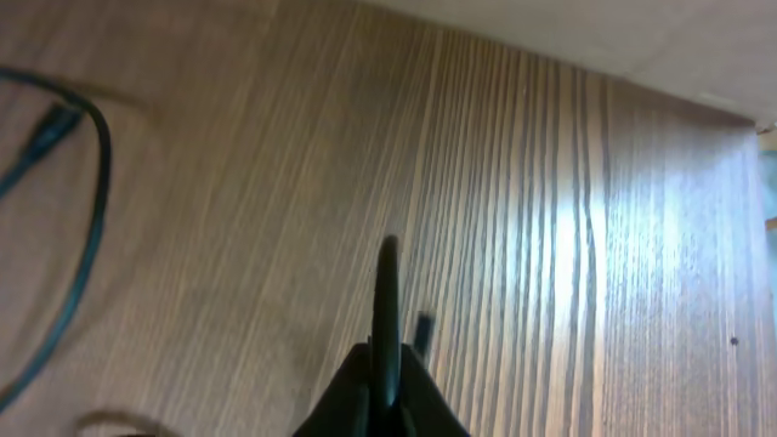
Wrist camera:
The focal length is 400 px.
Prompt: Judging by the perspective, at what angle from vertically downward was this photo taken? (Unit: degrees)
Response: About 18 deg.

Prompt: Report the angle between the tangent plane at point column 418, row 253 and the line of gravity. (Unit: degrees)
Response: About 90 deg.

